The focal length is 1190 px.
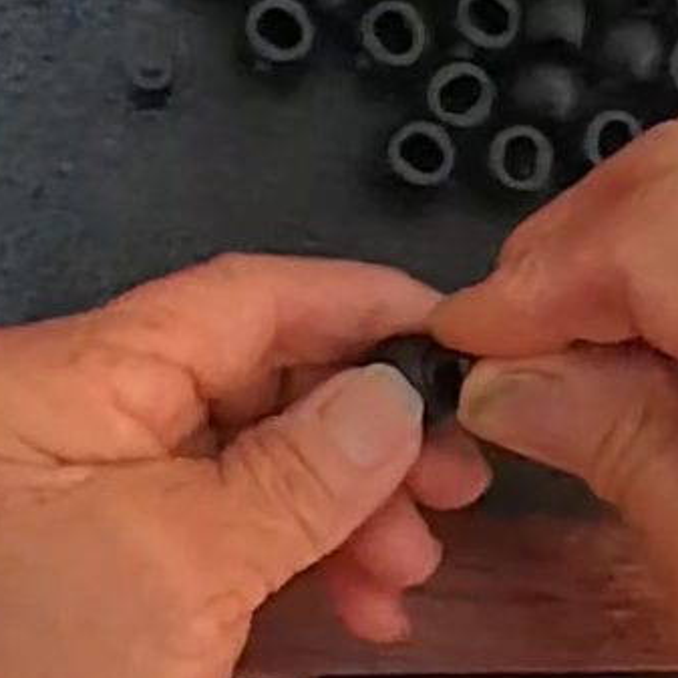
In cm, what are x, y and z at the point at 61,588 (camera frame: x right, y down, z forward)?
(-3.8, 3.4, 16.2)

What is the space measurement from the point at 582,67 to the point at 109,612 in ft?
0.516

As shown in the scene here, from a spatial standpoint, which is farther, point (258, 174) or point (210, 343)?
point (258, 174)

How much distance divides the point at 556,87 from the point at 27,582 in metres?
0.154

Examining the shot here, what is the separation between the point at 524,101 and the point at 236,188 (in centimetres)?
6.4

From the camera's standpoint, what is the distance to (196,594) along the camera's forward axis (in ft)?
0.545

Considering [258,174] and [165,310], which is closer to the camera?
[165,310]

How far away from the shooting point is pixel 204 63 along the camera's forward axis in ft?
0.849

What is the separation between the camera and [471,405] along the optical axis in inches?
7.45

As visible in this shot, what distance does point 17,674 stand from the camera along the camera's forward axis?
16.2cm

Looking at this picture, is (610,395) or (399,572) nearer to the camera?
(610,395)

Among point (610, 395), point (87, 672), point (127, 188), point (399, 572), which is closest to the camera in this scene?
point (87, 672)

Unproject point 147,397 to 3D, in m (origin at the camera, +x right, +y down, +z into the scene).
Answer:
(-0.028, 0.009, 0.176)

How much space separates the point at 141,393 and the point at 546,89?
0.123 metres

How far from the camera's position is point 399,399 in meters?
0.196

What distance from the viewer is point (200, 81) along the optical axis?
259 mm

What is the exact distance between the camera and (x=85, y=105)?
25.5 centimetres

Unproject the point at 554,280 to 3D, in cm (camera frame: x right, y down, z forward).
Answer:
(3.1, -0.8, 17.1)

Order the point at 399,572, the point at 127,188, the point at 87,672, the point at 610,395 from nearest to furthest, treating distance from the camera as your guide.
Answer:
the point at 87,672 → the point at 610,395 → the point at 399,572 → the point at 127,188

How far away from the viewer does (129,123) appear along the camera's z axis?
25.6 centimetres

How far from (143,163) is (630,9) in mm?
109

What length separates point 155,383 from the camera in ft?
0.580

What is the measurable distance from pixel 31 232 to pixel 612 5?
133 millimetres
